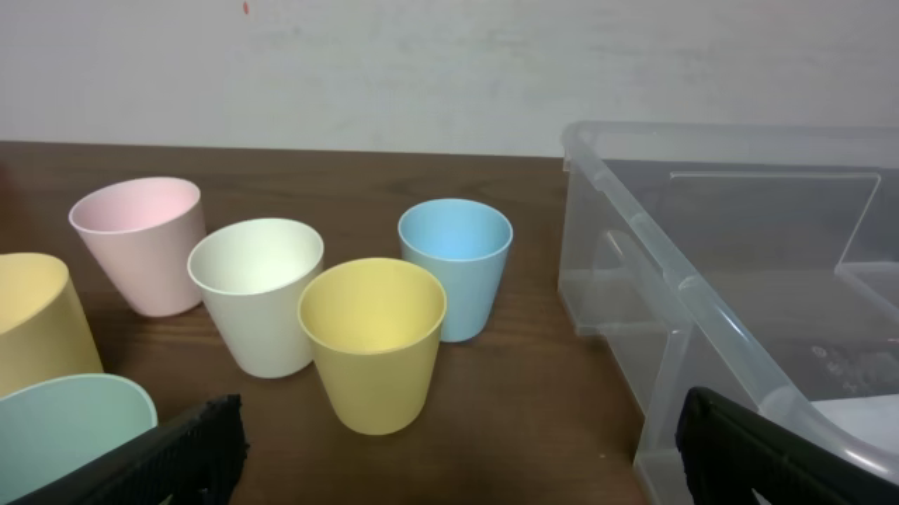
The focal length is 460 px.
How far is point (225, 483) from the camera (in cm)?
8.8
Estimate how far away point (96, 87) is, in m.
0.543
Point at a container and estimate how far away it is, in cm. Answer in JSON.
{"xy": [731, 281], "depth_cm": 40.1}
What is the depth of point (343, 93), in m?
0.557
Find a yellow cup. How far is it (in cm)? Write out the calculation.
Pixel: (374, 337)
Opposite edges: (372, 258), (372, 435)
Span in the image = 435 - 258 = 177 px
Physical span ≈ 10.3 cm
Distance = focal length * physical span / span in the image = 460 * 10.3 / 177 = 26.8 cm
